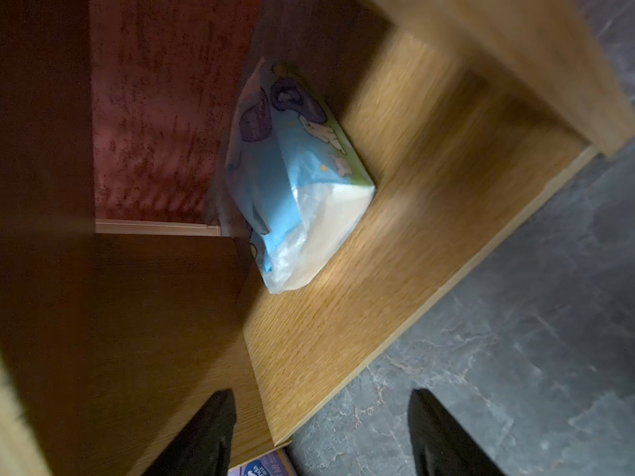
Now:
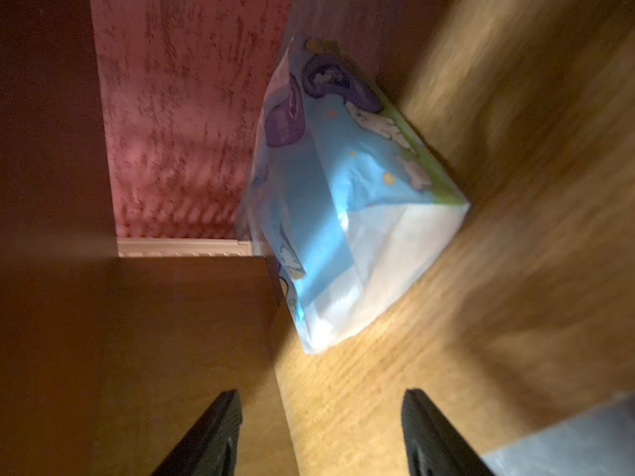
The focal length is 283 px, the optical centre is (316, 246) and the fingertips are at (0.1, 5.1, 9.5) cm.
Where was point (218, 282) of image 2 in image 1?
[190, 258]
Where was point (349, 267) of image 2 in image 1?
[298, 223]
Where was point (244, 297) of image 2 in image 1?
[214, 270]
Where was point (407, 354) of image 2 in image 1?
[341, 291]
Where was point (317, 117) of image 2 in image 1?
[280, 124]
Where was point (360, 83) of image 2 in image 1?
[312, 100]
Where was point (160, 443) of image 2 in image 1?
[143, 386]
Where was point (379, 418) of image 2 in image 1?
[323, 342]
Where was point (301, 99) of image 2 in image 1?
[269, 108]
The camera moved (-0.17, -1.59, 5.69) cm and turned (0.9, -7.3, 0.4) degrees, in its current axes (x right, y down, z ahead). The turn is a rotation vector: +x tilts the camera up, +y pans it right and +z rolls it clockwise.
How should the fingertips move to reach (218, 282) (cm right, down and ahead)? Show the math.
Match in image 1: (190, 258)
Lens distortion: small, but non-square pixels can throw off triangulation
Depth ≈ 33.3 cm
Right of the camera ≈ -11.6 cm
Down from the camera ≈ 3.9 cm
Offset = (right, down, depth) - fingertips = (-11.6, 3.9, 33.3) - (0.1, 5.1, 9.5) = (-11.7, -1.2, 23.8) cm
Would the fingertips close on that exact spot? no
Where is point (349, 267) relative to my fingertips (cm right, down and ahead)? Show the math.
Match in image 1: (298, 223)
Lens distortion: small, but non-square pixels can throw off triangulation
Depth ≈ 11.5 cm
Right of the camera = (x - centre x) × depth / focal length = (349 - 316) × 11.5 / 283 = 1.3 cm
Down from the camera = (y - centre y) × depth / focal length = (267 - 246) × 11.5 / 283 = 0.9 cm
Offset = (right, down, depth) - fingertips = (1.3, 0.9, 11.5) - (0.1, 5.1, 9.5) = (1.2, -4.2, 2.0) cm
Would the fingertips close on that exact spot? no
